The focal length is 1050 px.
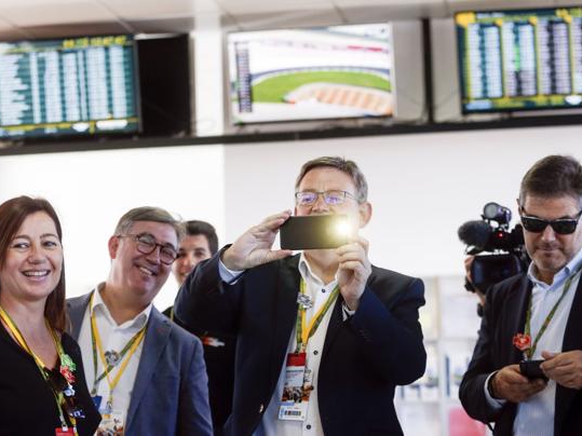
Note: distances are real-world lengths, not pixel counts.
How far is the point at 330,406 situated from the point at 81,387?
69cm

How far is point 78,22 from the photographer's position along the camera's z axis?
271 inches

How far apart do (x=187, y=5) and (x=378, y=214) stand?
5.97 ft

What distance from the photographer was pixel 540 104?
250 inches

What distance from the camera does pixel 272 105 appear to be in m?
6.69

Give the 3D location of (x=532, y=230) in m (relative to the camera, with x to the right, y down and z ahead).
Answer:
(0.68, 0.03, 2.94)

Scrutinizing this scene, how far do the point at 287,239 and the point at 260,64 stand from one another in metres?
3.94

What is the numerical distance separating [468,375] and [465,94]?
11.2 ft

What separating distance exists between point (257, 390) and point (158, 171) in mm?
4387

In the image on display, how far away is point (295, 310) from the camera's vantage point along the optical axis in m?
2.97

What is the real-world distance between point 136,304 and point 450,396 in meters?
3.26

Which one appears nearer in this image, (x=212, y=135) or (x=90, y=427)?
(x=90, y=427)

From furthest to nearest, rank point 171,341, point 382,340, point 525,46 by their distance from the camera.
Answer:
1. point 525,46
2. point 171,341
3. point 382,340

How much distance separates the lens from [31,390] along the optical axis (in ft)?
8.69

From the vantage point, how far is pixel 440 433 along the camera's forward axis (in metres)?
6.44

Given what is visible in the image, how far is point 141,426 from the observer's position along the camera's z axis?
10.9 ft

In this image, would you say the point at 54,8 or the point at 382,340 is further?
the point at 54,8

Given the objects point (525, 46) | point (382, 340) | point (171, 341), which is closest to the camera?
point (382, 340)

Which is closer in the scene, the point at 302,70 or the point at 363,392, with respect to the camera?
the point at 363,392

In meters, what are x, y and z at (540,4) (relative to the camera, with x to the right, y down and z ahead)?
(1.57, -1.35, 6.60)

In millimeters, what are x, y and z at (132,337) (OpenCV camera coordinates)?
(-541, 406, 3581)

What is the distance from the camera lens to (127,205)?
7.17 m

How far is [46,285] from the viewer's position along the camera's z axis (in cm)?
286
